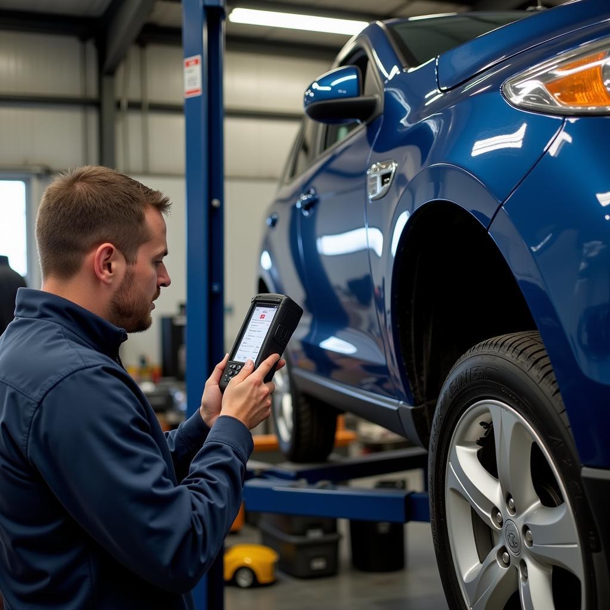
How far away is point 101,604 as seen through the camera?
117cm

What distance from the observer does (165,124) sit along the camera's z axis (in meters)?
10.6

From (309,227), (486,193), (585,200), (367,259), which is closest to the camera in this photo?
(585,200)

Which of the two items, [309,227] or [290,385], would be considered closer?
[309,227]

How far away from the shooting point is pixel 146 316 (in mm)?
1387

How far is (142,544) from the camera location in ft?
3.59

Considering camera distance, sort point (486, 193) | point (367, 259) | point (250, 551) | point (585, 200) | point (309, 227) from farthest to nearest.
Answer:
point (250, 551)
point (309, 227)
point (367, 259)
point (486, 193)
point (585, 200)

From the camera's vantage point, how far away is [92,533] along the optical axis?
1.13 meters

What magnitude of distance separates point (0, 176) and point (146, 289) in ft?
30.5

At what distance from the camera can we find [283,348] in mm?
1574

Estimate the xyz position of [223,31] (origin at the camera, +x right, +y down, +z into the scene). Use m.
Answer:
(-0.27, -0.90, 2.66)

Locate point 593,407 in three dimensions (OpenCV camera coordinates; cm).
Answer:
(42, 15, 117)

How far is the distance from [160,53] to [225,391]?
9951 millimetres

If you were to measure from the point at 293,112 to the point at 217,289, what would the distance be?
886 centimetres

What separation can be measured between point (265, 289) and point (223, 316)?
0.96 meters

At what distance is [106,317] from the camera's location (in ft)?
4.33

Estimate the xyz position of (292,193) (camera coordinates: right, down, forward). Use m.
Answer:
(-0.05, -0.41, 3.01)

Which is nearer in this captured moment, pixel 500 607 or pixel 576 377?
pixel 576 377

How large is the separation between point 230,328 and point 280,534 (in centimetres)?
625

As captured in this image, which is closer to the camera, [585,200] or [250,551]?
[585,200]

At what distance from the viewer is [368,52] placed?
2.37m

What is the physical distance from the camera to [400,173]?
1867mm

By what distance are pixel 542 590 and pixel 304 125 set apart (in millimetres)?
2365
